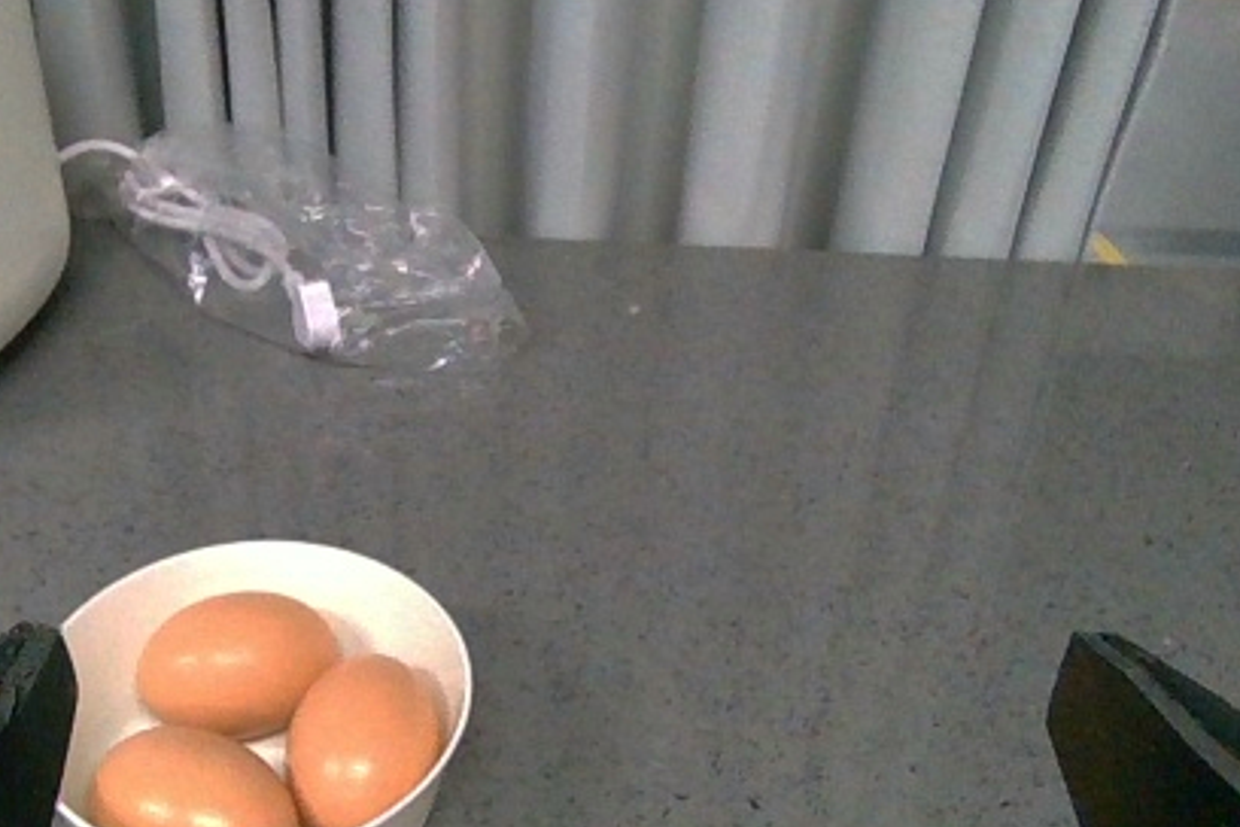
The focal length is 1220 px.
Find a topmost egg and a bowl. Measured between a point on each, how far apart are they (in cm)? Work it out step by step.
Topmost egg: at (229, 667), depth ≈ 34.0 cm
Bowl: at (369, 603), depth ≈ 36.6 cm
Gap in the image plane ≈ 4.0 cm
Depth gap = 36.6 - 34.0 = 2.6 cm
Total distance = sqrt(gap in the image plane^2 + depth gap^2) = sqrt(4.0^2 + 2.6^2) = 4.8 cm
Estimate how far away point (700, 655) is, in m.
0.399
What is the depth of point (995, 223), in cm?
68.3
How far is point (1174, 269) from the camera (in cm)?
66.8
